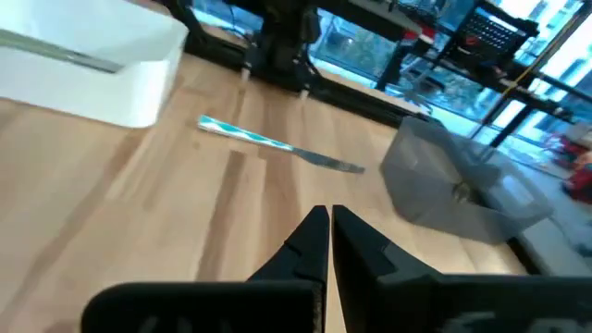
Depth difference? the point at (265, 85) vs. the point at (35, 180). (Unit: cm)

28.9

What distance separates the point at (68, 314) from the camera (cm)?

17.7

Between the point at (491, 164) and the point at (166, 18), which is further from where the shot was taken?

point at (491, 164)

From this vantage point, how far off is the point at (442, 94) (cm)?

333.4

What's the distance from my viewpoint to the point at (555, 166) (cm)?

376.4

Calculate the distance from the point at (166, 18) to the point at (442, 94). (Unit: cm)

350.9

